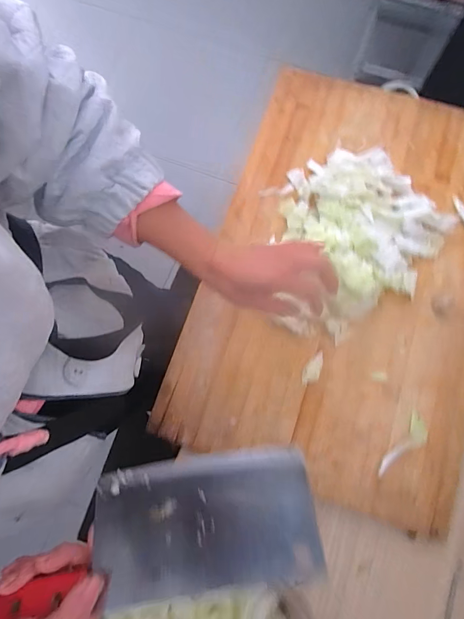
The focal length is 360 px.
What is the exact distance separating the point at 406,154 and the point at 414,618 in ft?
1.874

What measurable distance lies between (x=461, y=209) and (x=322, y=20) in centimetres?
165.0

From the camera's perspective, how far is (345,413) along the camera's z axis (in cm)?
43.6

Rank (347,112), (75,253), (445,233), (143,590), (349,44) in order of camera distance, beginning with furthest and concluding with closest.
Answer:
(349,44)
(347,112)
(445,233)
(75,253)
(143,590)

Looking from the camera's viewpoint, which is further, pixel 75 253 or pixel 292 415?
pixel 292 415

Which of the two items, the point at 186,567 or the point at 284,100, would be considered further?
the point at 284,100

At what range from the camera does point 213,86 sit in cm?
174.3

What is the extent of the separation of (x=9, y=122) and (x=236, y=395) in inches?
13.72

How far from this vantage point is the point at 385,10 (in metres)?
1.409

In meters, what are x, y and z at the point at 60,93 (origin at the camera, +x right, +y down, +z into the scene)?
(-0.113, -0.143, 0.236)

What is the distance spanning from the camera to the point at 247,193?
0.503m

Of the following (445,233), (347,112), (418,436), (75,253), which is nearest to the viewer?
(75,253)

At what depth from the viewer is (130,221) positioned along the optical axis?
0.304 metres

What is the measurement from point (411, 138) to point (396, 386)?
0.346 metres

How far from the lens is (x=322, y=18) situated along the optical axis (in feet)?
5.242

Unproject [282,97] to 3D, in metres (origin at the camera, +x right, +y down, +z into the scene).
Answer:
(0.077, -0.319, 0.526)

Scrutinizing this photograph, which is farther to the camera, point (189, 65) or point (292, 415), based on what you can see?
point (189, 65)

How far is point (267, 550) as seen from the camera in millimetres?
264

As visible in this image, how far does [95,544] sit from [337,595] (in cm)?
28.6

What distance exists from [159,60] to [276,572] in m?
2.051

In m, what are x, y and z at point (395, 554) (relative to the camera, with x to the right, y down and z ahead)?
(0.194, 0.288, 0.433)

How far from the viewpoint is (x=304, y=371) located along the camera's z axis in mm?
442

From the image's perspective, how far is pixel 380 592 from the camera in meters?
0.419
